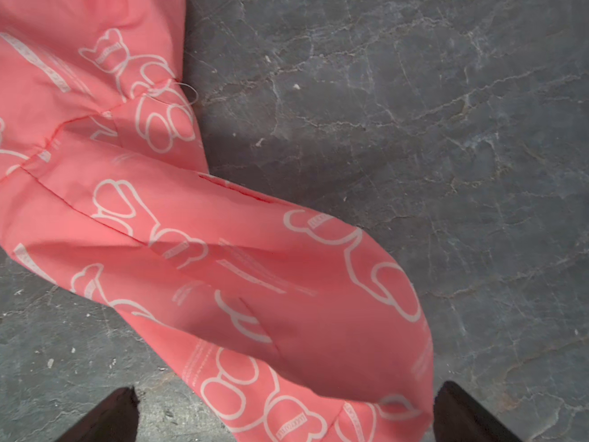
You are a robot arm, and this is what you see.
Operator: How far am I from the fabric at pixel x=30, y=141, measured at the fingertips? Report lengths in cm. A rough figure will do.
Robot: approx 20 centimeters
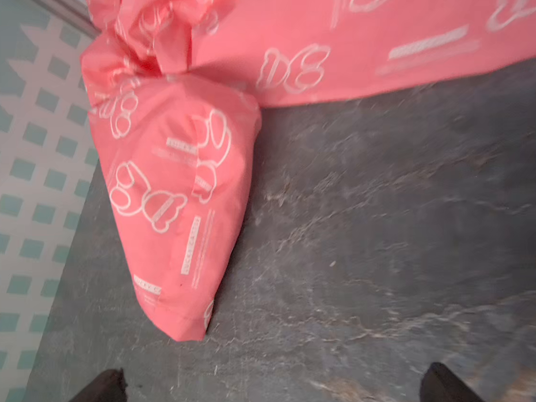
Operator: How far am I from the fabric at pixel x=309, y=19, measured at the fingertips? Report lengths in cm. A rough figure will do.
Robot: approx 25 centimeters
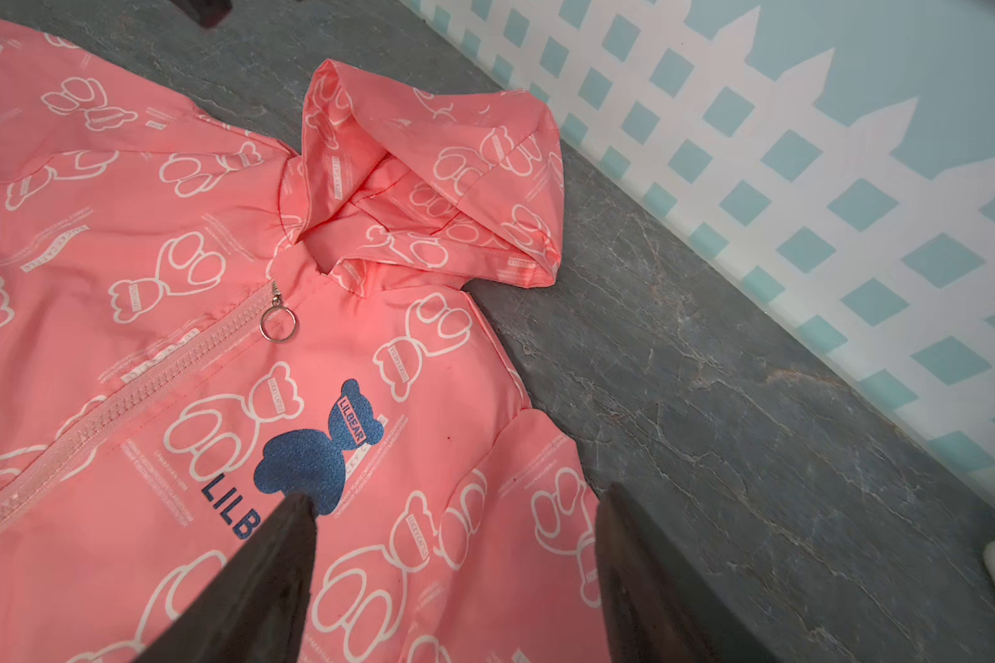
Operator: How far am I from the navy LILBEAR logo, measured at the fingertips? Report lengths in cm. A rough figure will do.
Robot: approx 16 centimeters
